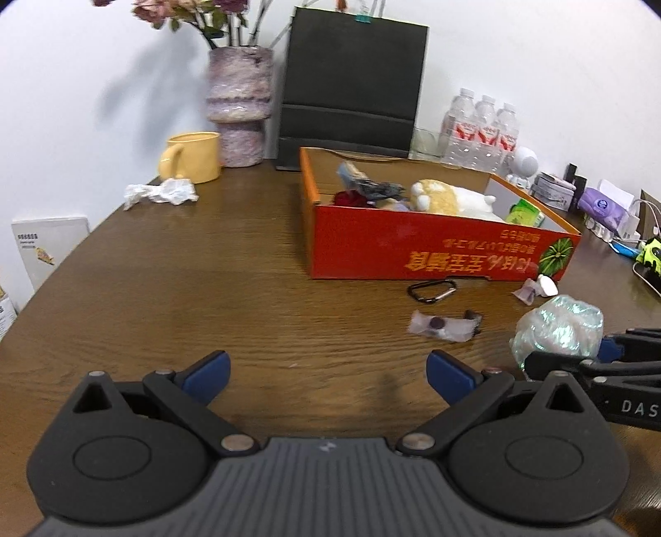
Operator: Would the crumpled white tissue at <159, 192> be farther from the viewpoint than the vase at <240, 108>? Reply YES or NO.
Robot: NO.
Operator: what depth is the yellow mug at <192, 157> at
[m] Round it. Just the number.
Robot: 0.44
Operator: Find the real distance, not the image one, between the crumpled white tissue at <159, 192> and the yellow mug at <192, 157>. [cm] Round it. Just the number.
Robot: 9
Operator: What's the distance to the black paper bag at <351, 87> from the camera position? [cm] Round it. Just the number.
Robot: 49
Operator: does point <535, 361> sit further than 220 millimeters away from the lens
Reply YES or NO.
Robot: NO.
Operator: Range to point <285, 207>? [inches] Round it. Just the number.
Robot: 16
